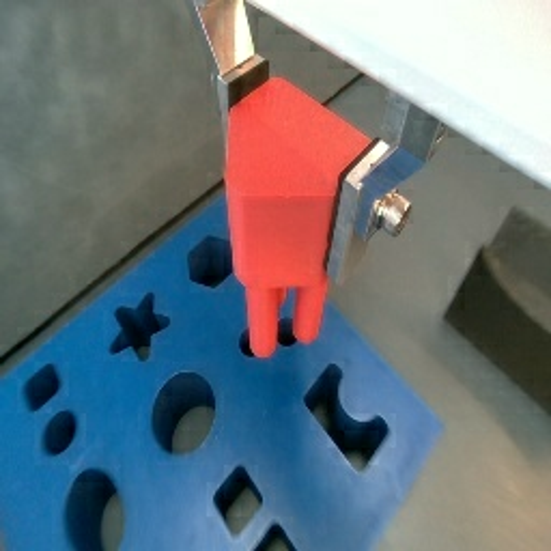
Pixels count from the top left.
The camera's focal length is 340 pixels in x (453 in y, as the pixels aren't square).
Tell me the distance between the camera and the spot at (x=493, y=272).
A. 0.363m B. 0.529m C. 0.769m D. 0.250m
D. 0.250m

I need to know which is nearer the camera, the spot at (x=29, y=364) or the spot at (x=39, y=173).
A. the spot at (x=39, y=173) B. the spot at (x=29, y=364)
B. the spot at (x=29, y=364)

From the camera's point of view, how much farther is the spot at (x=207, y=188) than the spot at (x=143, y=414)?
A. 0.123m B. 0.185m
B. 0.185m

